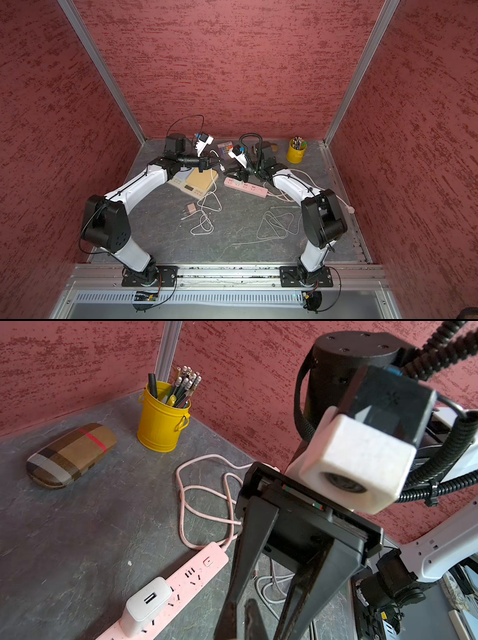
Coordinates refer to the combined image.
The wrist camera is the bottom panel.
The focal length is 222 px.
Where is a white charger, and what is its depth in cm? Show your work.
Pixel: (147, 604)
Edge pixels: (132, 595), (154, 616)
Size in the image = √((154 − 132)² + (616 − 595)²) = 30 px
True size ≈ 3.2 cm
Distance from the camera = focal length × true size ÷ size in the image = 222 × 3.2 ÷ 30 = 23.7 cm
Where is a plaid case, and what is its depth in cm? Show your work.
Pixel: (70, 453)
Edge pixels: (32, 480), (112, 431)
Size in the image = √((112 − 32)² + (480 − 431)²) = 94 px
True size ≈ 15.4 cm
Distance from the camera = focal length × true size ÷ size in the image = 222 × 15.4 ÷ 94 = 36.4 cm
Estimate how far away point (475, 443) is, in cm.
20.3
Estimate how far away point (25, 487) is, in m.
0.34
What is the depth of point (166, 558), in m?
0.37
